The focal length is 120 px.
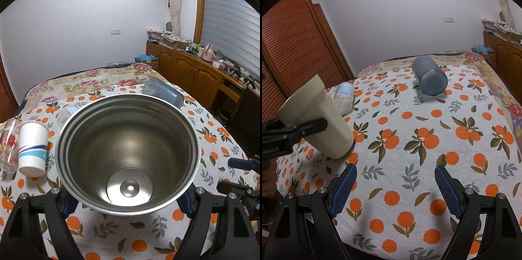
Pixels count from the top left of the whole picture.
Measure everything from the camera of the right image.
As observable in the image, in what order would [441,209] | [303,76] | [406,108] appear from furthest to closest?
[303,76] > [406,108] > [441,209]

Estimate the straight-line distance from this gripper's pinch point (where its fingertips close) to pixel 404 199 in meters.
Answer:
0.052

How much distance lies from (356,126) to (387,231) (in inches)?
8.26

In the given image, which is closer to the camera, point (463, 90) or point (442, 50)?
point (463, 90)

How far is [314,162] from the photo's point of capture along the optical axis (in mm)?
228

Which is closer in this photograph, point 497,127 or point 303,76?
point 497,127

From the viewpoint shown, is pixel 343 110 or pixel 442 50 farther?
pixel 442 50

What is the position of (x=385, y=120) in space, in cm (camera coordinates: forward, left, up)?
(24.3, 1.3, 1.8)

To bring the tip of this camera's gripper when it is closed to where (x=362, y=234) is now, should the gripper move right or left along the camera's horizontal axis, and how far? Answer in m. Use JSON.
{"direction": "left", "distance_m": 0.046}

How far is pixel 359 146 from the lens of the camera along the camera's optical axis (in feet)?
0.718

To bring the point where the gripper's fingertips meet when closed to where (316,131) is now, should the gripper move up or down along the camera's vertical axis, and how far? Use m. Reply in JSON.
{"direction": "up", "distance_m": 0.038}

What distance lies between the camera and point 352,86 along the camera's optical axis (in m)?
0.325

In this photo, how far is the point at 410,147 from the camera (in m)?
0.188

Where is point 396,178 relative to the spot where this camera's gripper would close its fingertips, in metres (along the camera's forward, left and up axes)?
(0.033, -0.001, -0.028)

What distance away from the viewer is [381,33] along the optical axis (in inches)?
62.30

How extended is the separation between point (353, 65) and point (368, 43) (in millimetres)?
571

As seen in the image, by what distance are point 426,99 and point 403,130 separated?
0.304ft

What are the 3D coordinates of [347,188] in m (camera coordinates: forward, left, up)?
(0.091, 0.038, -0.050)

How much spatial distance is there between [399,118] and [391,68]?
1.066 m

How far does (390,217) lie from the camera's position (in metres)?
0.127

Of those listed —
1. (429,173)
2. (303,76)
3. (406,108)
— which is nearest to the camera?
(429,173)

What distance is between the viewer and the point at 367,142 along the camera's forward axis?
0.220m

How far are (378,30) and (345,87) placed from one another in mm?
1978

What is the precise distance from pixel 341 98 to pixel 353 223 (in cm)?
26.0

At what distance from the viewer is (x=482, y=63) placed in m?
0.748

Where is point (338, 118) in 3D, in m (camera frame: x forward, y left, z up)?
(0.183, 0.086, 0.018)

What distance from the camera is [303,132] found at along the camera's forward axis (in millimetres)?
120
